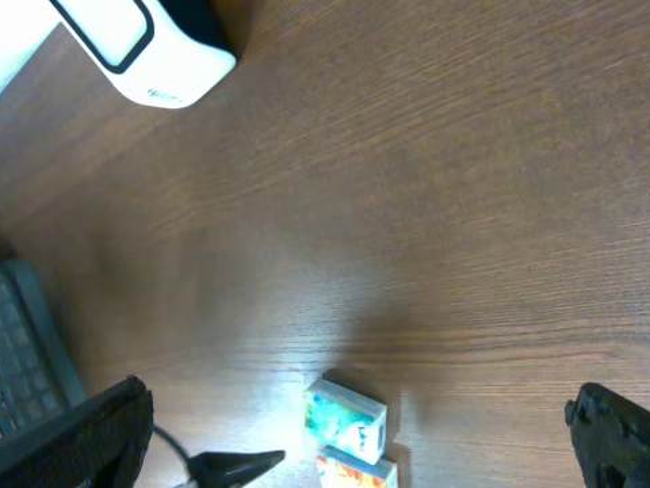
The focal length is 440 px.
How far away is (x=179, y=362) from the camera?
0.555m

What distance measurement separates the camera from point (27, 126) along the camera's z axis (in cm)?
59.9

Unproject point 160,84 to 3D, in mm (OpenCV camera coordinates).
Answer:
(-130, -127, 359)

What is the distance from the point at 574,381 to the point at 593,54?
0.203 meters

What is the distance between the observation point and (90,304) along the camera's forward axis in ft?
2.117

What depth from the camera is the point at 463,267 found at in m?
0.303

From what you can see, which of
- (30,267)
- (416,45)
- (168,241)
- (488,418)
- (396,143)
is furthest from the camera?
(30,267)

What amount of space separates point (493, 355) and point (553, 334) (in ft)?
0.153

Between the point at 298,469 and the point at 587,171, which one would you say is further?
the point at 298,469

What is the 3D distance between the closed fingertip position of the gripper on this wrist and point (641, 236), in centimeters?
22.5

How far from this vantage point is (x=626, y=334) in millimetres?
253

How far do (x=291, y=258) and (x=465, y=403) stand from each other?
0.616 ft

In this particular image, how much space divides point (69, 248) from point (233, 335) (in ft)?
1.017

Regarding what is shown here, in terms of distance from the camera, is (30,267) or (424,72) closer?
(424,72)

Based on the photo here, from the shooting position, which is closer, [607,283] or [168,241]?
[607,283]

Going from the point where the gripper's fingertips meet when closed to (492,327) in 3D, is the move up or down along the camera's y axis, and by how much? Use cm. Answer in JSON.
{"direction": "down", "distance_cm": 2.5}

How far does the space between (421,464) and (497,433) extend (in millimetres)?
85

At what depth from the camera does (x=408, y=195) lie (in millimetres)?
312

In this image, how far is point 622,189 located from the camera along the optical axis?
23.4cm

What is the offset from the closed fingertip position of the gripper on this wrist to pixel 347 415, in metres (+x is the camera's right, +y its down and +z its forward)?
(0.012, 0.112, 0.280)

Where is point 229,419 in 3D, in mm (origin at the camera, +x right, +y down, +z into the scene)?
(-112, 207, 529)

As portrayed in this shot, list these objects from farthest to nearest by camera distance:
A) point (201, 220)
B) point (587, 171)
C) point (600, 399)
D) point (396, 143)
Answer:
point (201, 220) → point (396, 143) → point (587, 171) → point (600, 399)

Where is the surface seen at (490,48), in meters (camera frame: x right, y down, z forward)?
(0.099, -0.117, 0.253)

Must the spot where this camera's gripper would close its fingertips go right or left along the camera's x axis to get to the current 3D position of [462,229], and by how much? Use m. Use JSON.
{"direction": "right", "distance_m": 0.087}

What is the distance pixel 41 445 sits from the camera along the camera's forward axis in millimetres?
68

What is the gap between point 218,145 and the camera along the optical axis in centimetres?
40.8

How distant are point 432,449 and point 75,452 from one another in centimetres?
35.0
